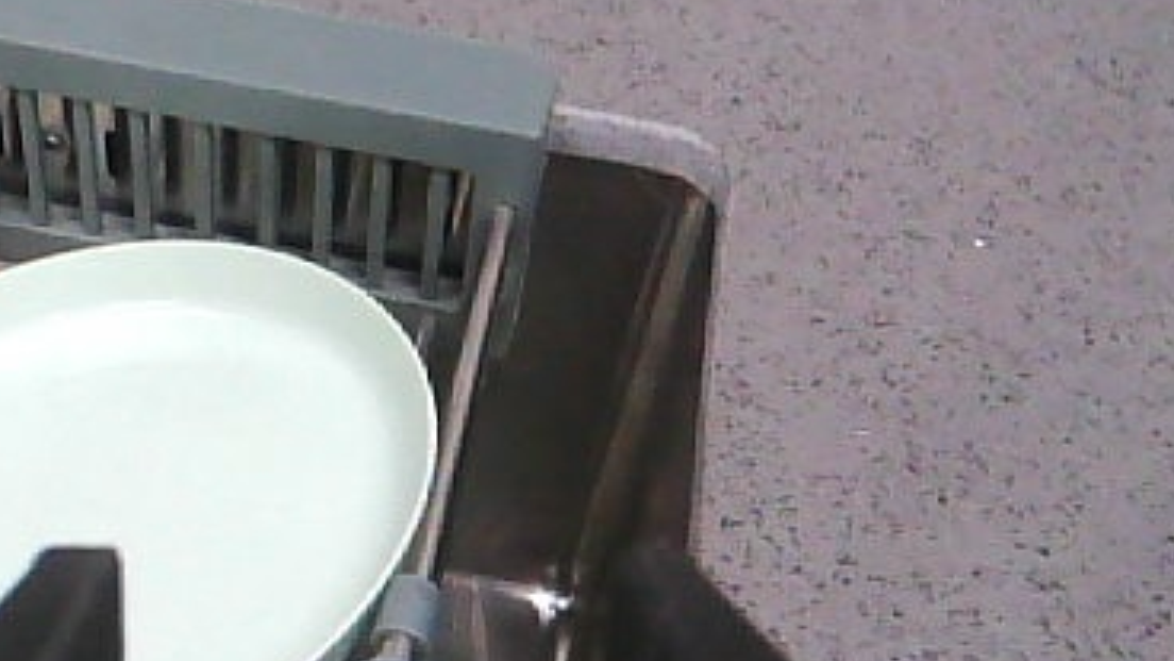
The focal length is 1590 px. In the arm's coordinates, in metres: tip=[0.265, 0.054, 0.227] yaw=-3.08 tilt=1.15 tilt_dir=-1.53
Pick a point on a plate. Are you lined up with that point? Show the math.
Plate: pixel (208, 413)
Where the gripper would land if lowered vertically: below the image
Offset right in the image ≈ -0.027 m
Offset up in the image ≈ 0.197 m
Image right, in the arm's axes = (cos(yaw), sin(yaw)) = (cos(-3.08), sin(-3.08)) = (-0.998, -0.062)
Image up, in the arm's axes = (-sin(yaw), cos(yaw)) = (0.062, -0.998)
Move = offset right × image right + offset up × image up = -0.027 × (-0.998, -0.062) + 0.197 × (0.062, -0.998) = (0.039, -0.195) m
Target = tip + move = (0.265, 0.054) + (0.039, -0.195) = (0.304, -0.141) m
Length of the move = √(0.039² + (-0.195)²) = 0.199 m
Lined up (within 0.02 m)? 0.199 ≥ 0.02, so no
